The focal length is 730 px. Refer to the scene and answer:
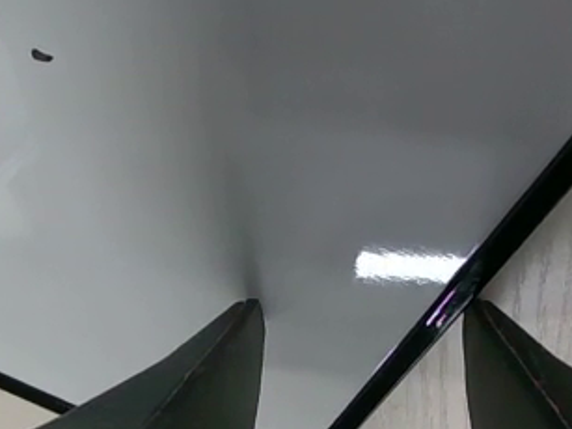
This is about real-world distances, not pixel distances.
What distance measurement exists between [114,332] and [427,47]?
11.2 cm

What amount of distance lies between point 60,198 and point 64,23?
4.3 centimetres

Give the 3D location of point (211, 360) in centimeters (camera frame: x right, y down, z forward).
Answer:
(-1.1, 2.2, 10.8)

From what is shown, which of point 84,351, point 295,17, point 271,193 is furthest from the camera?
point 84,351

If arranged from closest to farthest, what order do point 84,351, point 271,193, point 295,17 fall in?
point 295,17
point 271,193
point 84,351

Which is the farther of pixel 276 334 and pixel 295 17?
pixel 276 334

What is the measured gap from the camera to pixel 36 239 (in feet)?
0.593

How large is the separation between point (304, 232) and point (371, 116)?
0.032 metres

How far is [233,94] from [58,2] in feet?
0.124

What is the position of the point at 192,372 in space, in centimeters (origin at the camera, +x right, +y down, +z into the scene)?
(-1.3, 2.2, 10.3)

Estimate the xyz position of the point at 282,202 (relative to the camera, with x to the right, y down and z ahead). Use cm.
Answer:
(0.0, -0.3, 15.7)

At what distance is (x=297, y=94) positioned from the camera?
0.143 meters

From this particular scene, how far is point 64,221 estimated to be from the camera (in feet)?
0.576

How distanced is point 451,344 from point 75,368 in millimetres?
104

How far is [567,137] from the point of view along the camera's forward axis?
0.435 feet

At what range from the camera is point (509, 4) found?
0.405 ft

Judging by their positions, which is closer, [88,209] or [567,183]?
[567,183]

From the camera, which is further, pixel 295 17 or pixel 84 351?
pixel 84 351

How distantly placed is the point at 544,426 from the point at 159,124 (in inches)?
4.03

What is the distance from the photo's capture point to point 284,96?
14.4cm

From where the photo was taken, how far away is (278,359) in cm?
18.2

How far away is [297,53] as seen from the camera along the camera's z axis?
13.9 cm

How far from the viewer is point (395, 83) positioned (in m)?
0.136
